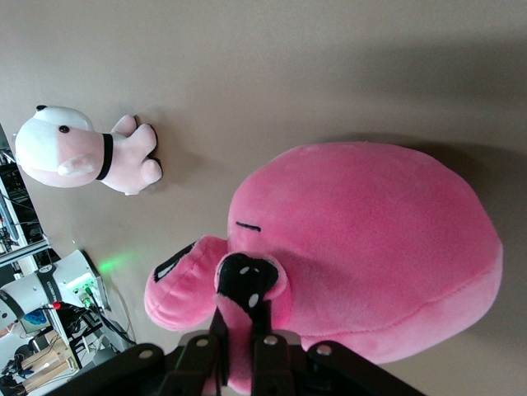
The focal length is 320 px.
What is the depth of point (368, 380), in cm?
9.3
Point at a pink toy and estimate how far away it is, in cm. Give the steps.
Pixel: (380, 245)
Edge pixels: (145, 298), (490, 222)
Size in pixels = sqrt((490 - 145)**2 + (298 - 222)**2) = 353 px
Actual size ~ 19.2 cm
Distance = focal length * actual size / size in pixels = 320 * 19.2 / 353 = 17.4 cm
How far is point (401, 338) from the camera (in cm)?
16.4
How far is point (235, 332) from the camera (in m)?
0.126
